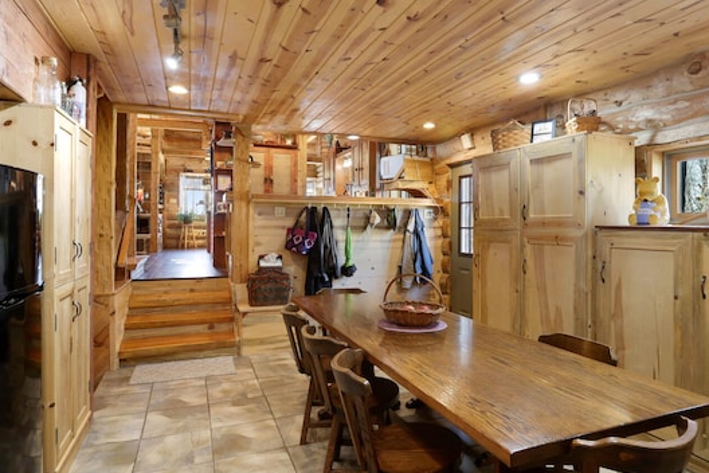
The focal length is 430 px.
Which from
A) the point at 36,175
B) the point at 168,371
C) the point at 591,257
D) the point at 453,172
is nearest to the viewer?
the point at 36,175

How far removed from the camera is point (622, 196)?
10.0 ft

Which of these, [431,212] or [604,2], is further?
[431,212]

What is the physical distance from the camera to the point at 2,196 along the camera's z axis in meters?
1.66

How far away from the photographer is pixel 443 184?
18.6ft

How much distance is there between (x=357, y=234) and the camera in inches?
215

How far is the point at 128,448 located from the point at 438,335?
6.54 feet

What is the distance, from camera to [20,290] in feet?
5.90

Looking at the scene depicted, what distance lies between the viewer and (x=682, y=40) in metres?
2.50

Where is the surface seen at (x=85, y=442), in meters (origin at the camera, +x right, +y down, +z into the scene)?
(-1.64, 1.26, 2.67)

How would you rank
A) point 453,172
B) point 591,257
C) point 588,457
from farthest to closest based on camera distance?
point 453,172 → point 591,257 → point 588,457

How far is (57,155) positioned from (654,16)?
3.14 meters

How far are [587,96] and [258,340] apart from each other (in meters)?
3.81

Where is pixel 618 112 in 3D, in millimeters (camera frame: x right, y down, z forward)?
(2024, -950, 3258)

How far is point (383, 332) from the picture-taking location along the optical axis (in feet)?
7.40

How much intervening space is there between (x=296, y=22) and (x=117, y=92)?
216 cm

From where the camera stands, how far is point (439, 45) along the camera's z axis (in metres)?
2.69

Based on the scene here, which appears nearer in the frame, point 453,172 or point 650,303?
point 650,303

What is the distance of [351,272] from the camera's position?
529 cm

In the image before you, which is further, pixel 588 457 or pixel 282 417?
pixel 282 417

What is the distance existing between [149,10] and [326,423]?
2.57 metres

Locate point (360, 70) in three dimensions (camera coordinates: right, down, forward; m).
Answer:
(0.05, -1.21, 3.19)

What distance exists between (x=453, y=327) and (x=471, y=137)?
3124 mm
